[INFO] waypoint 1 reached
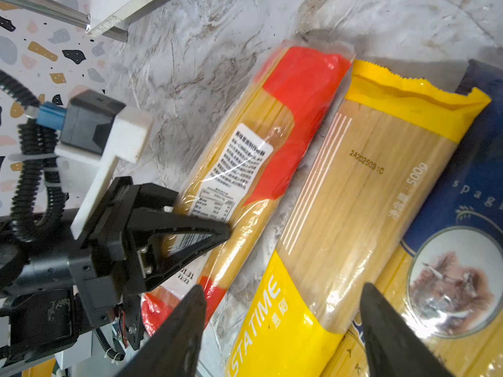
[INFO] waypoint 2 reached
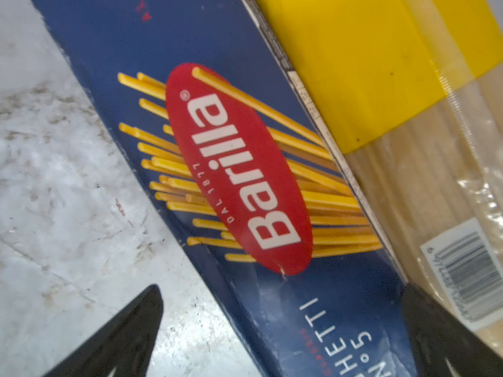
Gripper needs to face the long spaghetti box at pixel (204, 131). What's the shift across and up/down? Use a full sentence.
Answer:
The horizontal and vertical correction to target the long spaghetti box at pixel (204, 131) is 2.6 cm left and 5.6 cm up.
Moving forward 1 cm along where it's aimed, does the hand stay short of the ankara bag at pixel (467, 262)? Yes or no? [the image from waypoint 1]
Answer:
Yes.
